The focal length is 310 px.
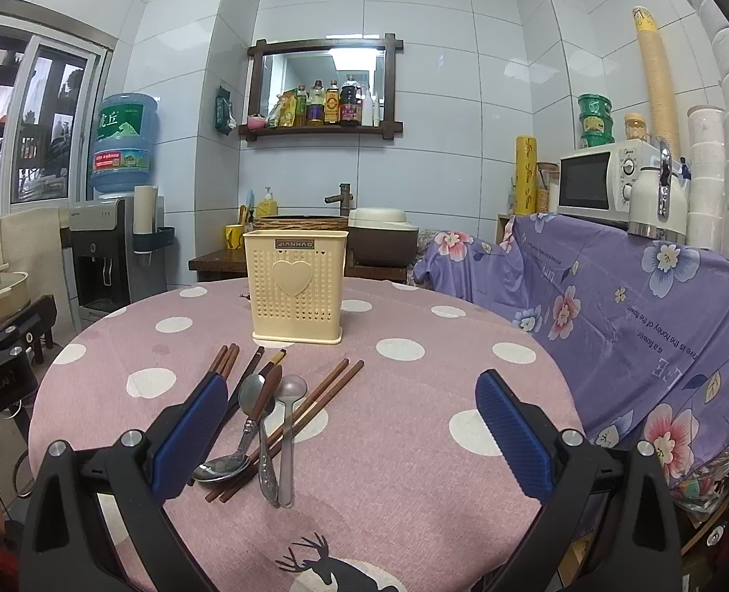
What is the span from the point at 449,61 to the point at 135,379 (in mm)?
1690

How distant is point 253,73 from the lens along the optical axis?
117.5cm

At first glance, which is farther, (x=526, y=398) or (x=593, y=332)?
(x=593, y=332)

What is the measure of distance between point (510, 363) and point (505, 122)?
1370 millimetres

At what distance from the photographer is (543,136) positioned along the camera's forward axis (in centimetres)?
115.3

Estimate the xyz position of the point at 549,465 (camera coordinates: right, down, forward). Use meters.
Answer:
(0.048, 0.044, 0.060)

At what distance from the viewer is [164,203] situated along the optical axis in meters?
1.005

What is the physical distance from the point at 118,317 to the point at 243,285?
0.315 metres

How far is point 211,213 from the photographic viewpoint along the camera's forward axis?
1.144 m

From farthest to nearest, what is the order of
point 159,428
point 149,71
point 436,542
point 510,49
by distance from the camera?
point 510,49, point 149,71, point 436,542, point 159,428

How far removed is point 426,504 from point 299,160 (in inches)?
56.73

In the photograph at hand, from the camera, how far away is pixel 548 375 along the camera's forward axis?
0.354 meters

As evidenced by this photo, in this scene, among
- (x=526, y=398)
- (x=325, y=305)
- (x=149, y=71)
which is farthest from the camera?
(x=149, y=71)

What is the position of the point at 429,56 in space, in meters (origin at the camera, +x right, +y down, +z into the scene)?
(0.336, -1.172, 1.157)

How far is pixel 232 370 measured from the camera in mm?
345

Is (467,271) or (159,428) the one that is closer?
(159,428)

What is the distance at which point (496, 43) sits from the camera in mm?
1100

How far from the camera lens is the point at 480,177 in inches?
52.43

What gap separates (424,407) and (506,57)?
1.731 metres

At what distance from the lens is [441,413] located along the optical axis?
0.955 feet

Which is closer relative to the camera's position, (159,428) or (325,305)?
(159,428)

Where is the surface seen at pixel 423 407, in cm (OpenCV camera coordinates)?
(6.1, 11.6, 30.2)

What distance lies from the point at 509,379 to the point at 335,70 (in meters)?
1.513
